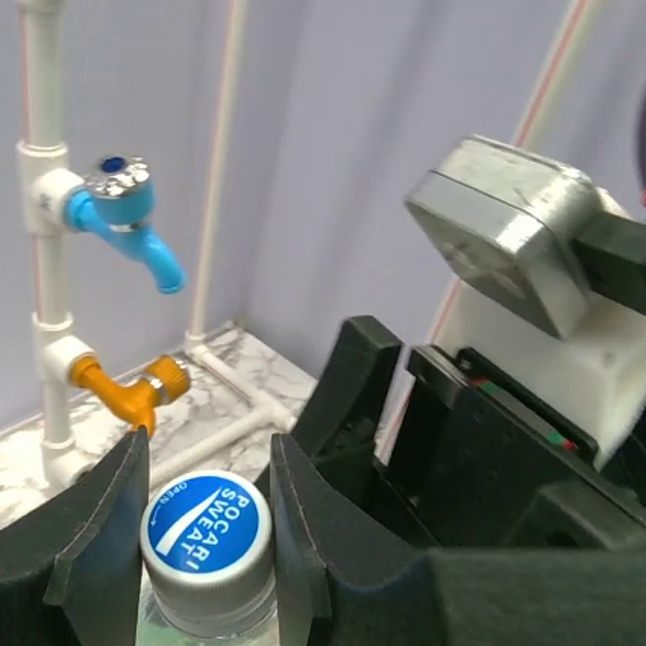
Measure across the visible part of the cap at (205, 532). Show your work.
Actual size ~ 3.8 cm
Endpoints: (201, 472), (213, 635)
Size in pixels = sqrt((213 - 201)**2 + (635 - 472)**2) = 163 px
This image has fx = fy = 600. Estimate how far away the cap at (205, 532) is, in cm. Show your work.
Depth = focal length * actual size / size in pixels = 600 * 3.8 / 163 = 14.0 cm
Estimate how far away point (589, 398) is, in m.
0.14
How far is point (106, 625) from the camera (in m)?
0.10
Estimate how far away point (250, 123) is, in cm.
86.6
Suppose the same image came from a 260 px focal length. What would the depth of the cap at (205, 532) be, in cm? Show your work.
Depth = focal length * actual size / size in pixels = 260 * 3.8 / 163 = 6.1 cm
